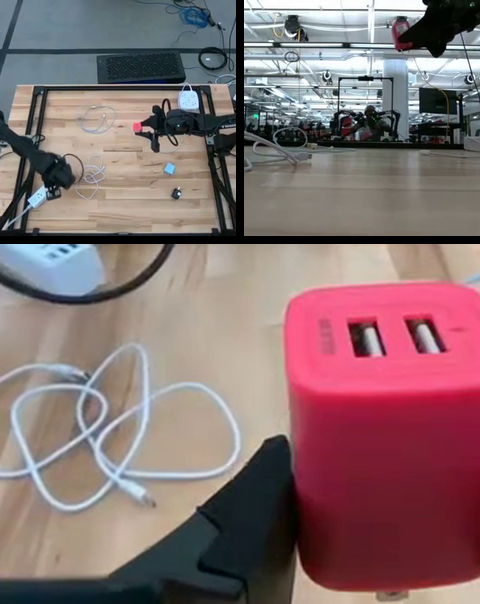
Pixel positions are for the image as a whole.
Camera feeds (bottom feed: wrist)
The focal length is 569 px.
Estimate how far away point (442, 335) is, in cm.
8.1
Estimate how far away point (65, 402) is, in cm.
41.6
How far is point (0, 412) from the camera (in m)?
0.41
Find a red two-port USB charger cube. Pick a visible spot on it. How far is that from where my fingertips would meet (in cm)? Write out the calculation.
Where the fingertips would meet: pixel (373, 460), depth ≈ 10.9 cm
Red two-port USB charger cube: pixel (405, 440), depth ≈ 7.6 cm
Forward = object depth - fingertip depth = 7.6 - 10.9 = -3.3 cm
Right of the fingertips ≈ 0.1 cm
Down from the fingertips ≈ -0.8 cm
Straight-line distance = √(forward² + right² + down²) = √((-3.3)² + 0.1² + (-0.8)²) = 3.4 cm
